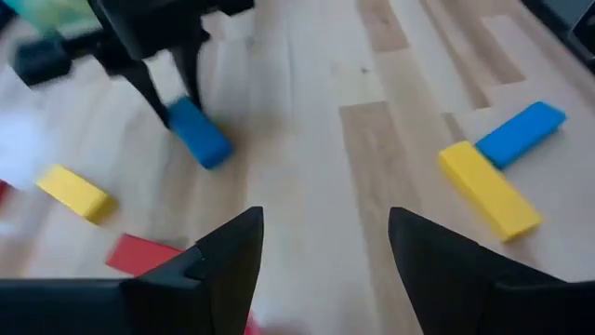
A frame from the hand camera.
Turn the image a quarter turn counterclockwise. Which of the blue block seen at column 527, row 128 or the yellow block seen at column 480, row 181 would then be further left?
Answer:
the blue block
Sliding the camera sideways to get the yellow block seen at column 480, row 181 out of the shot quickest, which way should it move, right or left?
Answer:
left
